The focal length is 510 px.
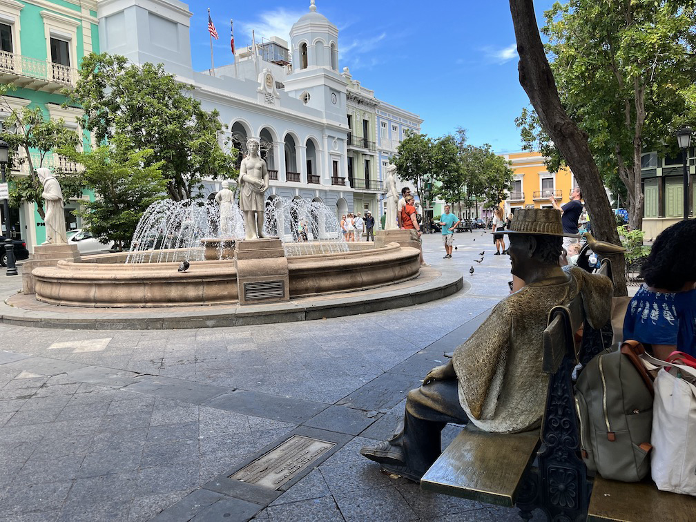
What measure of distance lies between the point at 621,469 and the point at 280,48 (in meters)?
50.4

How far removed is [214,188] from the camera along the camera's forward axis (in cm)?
3005

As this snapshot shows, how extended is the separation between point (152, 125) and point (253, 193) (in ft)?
37.2

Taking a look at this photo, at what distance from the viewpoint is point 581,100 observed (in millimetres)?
15297

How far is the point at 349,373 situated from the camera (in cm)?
486

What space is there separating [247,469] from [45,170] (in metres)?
11.1

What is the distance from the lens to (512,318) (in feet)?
6.68

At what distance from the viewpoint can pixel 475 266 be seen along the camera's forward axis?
1445 centimetres

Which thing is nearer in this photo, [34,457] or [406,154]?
[34,457]

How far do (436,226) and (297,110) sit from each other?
58.6ft

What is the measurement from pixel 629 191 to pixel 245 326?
1441 centimetres

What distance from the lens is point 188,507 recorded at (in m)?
2.64

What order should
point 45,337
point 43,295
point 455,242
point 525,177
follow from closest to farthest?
point 45,337, point 43,295, point 455,242, point 525,177

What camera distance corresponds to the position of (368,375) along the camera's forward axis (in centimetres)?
480

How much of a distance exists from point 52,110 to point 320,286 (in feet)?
69.8

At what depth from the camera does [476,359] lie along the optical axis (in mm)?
2137

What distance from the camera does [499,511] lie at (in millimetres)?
2531

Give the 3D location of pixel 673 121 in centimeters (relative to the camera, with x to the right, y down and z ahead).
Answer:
(1041, -445, 1636)

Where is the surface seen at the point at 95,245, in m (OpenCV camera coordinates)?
(-10.44, -0.64, 21.17)

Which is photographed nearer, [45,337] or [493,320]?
[493,320]

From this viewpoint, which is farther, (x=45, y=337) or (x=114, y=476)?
(x=45, y=337)

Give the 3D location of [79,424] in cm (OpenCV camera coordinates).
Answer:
(-200, 122, 381)

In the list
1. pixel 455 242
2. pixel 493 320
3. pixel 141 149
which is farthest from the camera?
pixel 455 242
